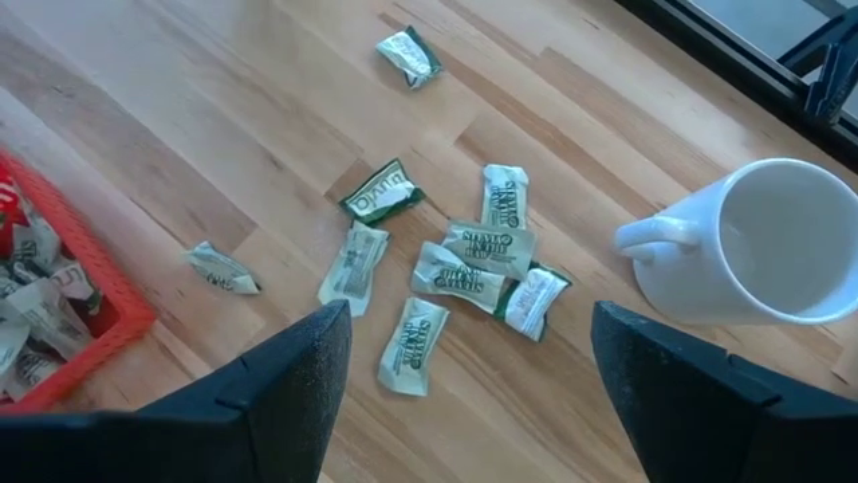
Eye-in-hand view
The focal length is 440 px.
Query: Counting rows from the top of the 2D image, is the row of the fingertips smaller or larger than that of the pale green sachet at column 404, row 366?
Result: Smaller
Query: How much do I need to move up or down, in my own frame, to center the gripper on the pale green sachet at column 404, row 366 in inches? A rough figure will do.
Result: Down: 5 in
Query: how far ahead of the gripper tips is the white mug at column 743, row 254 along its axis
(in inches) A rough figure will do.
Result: Approximately 7 in
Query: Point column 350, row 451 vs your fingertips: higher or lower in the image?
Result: Lower
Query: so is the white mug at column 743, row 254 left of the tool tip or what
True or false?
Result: False
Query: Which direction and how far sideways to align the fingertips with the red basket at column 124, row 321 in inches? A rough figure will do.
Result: Left: 7 in
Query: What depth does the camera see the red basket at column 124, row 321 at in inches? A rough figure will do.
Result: Approximately 9 in
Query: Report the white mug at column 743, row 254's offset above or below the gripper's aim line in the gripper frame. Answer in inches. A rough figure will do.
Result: Down: 2 in
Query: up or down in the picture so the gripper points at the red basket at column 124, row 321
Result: Down
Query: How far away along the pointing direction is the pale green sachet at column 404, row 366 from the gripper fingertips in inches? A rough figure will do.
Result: Approximately 5 in
